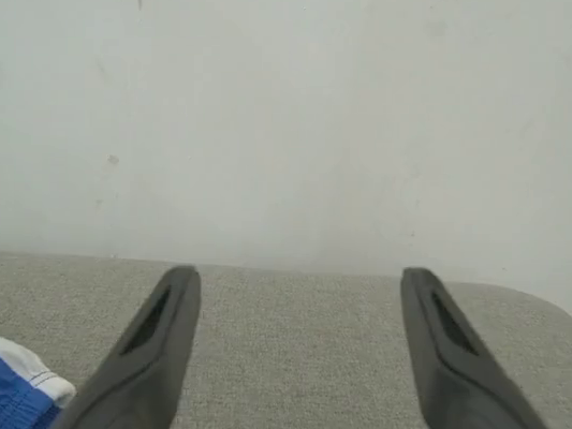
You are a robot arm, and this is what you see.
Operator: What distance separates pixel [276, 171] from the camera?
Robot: Depth: 53.7 centimeters.
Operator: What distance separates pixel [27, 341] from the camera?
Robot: Depth: 31.8 centimeters.
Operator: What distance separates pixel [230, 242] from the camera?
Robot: Depth: 57.4 centimeters.
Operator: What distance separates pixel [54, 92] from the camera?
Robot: Depth: 49.0 centimeters.
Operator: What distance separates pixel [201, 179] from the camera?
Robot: Depth: 53.7 centimeters.
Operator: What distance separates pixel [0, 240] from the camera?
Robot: Depth: 56.0 centimeters.
